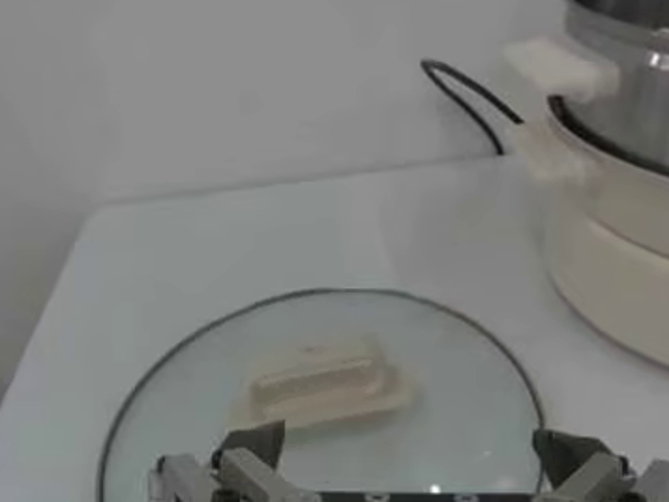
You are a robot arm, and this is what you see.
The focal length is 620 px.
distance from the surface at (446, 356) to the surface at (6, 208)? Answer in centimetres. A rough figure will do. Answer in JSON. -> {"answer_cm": 52}
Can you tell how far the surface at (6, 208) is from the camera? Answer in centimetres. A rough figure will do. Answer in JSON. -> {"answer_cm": 69}
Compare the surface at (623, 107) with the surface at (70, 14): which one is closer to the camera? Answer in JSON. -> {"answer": "surface at (623, 107)"}
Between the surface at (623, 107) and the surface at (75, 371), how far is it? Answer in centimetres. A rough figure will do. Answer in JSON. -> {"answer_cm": 42}
